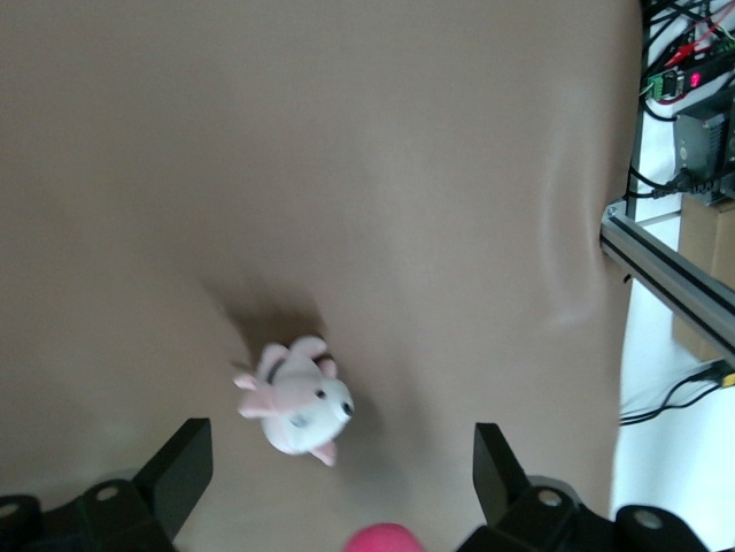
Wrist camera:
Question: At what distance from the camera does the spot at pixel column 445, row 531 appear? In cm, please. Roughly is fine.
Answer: 100cm

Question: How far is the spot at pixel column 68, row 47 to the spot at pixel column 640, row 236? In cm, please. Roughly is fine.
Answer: 68cm

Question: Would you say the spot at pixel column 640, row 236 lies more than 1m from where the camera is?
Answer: no

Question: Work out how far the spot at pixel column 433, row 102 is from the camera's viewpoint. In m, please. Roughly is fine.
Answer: 0.48m

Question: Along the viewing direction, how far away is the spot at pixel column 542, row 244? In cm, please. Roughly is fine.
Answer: 61cm

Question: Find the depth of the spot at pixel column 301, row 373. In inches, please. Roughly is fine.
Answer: 23in

